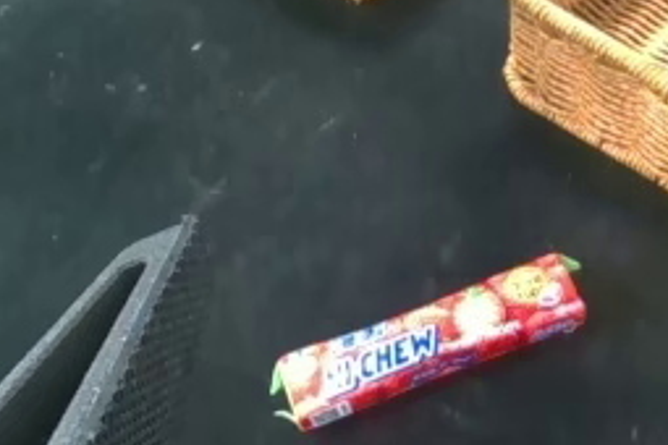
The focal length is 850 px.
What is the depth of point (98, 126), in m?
0.435
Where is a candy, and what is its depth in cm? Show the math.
Location: (341, 375)
Opposite edges: (288, 396), (575, 287)
Size in the image = √((575 − 288)² + (396 − 287)²) = 307 px
Actual size ≈ 12.5 cm
Distance from the camera = focal length × actual size / size in the image = 850 × 12.5 / 307 = 34.6 cm
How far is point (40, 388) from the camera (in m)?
0.093
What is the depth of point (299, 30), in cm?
45.7
